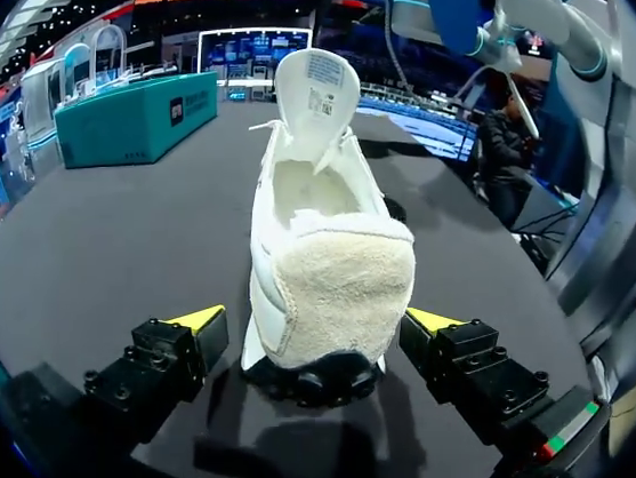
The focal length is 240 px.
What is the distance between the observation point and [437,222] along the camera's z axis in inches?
11.79

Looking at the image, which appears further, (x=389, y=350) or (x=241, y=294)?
(x=241, y=294)

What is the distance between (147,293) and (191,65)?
614.9 cm

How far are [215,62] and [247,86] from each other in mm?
1040

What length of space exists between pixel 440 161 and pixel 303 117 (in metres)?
0.468

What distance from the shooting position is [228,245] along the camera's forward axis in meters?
0.222

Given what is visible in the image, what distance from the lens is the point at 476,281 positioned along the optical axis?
219 millimetres

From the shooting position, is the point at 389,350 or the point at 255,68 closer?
the point at 389,350

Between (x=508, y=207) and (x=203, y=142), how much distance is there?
1475 millimetres

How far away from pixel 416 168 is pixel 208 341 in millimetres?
474

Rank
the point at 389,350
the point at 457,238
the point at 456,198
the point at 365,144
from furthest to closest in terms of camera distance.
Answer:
the point at 365,144
the point at 456,198
the point at 457,238
the point at 389,350

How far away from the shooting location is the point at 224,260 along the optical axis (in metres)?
0.208

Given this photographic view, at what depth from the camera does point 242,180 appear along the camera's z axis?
0.321 metres

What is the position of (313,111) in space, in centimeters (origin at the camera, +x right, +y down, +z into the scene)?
(-0.4, -10.3, 17.7)

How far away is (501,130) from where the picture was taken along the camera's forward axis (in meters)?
1.136

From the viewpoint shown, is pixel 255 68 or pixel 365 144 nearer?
pixel 365 144

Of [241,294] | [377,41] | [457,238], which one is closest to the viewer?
[241,294]

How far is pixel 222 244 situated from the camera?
22.2 centimetres

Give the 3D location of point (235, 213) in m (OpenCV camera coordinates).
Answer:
(-0.093, -0.028, 0.261)

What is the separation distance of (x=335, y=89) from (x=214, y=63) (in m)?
5.857

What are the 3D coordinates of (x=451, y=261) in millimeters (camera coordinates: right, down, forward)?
(149, 27, 241)

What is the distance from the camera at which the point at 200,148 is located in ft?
1.319

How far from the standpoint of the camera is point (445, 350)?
6.6cm
